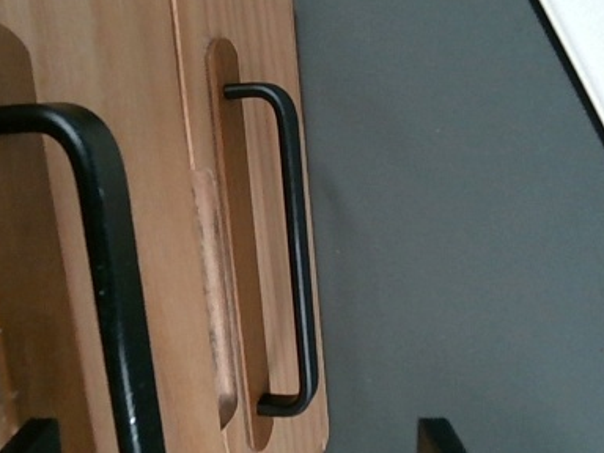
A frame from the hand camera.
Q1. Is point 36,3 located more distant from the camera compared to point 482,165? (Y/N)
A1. N

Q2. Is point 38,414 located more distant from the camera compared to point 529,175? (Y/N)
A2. N

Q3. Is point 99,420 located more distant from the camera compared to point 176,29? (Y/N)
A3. N

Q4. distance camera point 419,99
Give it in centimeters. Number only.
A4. 39.4

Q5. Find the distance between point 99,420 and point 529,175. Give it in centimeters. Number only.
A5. 30.1

